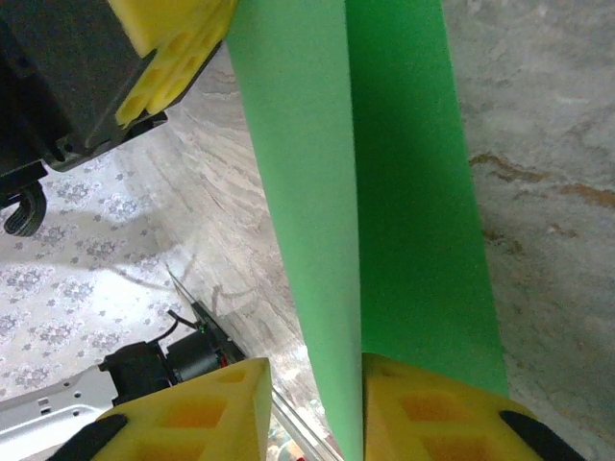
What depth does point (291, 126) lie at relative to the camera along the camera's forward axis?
124mm

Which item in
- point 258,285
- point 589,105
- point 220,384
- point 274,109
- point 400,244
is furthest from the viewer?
point 258,285

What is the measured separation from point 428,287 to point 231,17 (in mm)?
110

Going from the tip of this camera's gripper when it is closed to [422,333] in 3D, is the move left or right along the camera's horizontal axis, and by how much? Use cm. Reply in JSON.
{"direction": "right", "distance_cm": 3.1}

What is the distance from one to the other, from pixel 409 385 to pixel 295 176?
8.2 centimetres

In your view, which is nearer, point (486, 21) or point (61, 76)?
point (486, 21)

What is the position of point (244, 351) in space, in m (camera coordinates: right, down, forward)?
(-0.068, 0.128, 0.400)

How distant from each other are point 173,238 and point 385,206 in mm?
455

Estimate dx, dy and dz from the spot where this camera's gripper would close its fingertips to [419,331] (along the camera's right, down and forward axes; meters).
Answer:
(0.030, -0.007, 0.011)

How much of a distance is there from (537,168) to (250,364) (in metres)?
0.070

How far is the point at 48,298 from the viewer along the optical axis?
67.4 centimetres

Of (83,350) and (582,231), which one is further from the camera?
(83,350)

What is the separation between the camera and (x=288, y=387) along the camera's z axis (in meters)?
0.298

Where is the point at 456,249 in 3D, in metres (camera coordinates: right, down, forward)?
(0.034, 0.004, 0.087)

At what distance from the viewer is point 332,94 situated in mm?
99

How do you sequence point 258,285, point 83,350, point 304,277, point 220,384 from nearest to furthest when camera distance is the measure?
point 220,384 < point 304,277 < point 258,285 < point 83,350

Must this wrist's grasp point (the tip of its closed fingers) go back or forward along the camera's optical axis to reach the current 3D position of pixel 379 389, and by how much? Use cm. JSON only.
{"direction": "back", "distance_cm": 2.1}

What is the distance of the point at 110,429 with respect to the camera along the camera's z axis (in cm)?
6.1

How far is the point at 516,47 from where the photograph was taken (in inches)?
2.38

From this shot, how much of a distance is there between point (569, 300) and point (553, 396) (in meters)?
0.027

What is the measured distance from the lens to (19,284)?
0.649 m

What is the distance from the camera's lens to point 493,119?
6.9 centimetres

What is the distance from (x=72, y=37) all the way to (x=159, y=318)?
76.4cm

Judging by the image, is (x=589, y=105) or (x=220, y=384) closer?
(x=589, y=105)

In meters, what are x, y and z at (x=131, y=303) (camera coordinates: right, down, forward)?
(-0.356, 0.147, 0.748)

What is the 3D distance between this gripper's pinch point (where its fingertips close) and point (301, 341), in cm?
12.9

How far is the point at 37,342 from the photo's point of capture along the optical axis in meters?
0.677
